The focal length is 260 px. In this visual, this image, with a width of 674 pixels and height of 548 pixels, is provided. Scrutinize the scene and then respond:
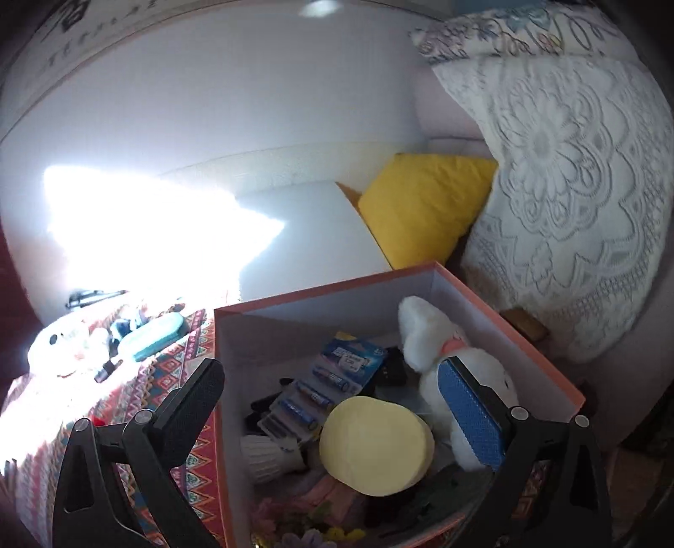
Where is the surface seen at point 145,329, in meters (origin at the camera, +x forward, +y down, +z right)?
(0.401, 0.084, -0.356)

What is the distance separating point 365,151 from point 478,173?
1.287 ft

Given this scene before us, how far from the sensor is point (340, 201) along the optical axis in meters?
0.644

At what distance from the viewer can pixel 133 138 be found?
19.03 inches

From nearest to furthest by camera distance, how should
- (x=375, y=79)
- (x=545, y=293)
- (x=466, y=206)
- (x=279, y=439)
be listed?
(x=279, y=439), (x=545, y=293), (x=466, y=206), (x=375, y=79)

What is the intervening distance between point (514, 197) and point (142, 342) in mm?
773

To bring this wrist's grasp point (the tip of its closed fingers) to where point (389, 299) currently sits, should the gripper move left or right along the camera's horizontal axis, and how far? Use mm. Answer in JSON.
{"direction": "right", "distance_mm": 72}

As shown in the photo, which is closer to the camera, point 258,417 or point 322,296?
point 258,417

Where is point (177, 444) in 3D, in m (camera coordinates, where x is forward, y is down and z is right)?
(0.062, 0.052, -0.051)

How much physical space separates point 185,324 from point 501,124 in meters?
0.741

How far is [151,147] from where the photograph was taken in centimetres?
52.3

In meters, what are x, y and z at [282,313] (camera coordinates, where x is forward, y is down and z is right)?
(0.289, 0.031, -0.055)

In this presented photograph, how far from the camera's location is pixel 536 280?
0.375m

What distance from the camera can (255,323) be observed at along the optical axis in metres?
0.287

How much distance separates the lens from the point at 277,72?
53.0cm

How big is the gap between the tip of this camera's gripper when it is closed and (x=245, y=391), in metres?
0.204

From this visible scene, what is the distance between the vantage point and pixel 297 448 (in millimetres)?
193

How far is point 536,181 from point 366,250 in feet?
1.233

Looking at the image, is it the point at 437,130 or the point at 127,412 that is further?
the point at 437,130

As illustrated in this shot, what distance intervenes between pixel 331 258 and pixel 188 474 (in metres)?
0.442

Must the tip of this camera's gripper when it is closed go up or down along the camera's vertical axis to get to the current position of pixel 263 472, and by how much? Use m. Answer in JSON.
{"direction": "down", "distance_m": 0.127}

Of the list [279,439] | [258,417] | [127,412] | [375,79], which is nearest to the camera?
[279,439]

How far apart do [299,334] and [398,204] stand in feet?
1.298

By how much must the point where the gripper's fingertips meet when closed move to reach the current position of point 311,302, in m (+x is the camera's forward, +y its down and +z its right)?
(0.161, -0.019, -0.023)

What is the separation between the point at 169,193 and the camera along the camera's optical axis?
611 millimetres

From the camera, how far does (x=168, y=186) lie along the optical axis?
0.601 m

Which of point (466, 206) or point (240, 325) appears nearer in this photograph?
point (240, 325)
